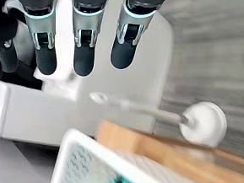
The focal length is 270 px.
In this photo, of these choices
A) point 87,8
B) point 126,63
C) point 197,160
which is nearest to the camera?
point 87,8

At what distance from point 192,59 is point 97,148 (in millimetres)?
740

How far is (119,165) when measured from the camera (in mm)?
294

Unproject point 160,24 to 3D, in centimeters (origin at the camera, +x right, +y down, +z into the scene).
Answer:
(12.7, -22.8, 103.3)

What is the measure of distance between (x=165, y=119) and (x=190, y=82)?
18.7cm

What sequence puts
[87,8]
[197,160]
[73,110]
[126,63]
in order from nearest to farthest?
[87,8] → [126,63] → [197,160] → [73,110]

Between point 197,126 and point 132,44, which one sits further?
point 197,126

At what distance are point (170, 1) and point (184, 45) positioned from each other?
21.8cm

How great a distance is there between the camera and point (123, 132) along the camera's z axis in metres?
0.53

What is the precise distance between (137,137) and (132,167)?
206 millimetres

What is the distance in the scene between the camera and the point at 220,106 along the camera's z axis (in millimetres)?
894

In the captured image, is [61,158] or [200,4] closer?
[61,158]

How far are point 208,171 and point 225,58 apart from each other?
63.5 centimetres

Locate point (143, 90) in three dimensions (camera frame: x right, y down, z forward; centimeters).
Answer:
(7.2, -0.1, 100.6)

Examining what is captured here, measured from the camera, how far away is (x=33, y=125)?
0.79 m

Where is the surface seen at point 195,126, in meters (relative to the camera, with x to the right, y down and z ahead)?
(0.222, 0.111, 0.893)

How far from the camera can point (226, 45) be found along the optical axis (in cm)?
93.8

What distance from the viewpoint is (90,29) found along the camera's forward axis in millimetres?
154

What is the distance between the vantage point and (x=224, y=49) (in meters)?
0.94

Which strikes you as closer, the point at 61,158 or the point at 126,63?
the point at 126,63

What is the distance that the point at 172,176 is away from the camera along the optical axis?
1.140 ft

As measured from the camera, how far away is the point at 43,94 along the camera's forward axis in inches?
31.67

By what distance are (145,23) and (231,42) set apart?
84.5 centimetres
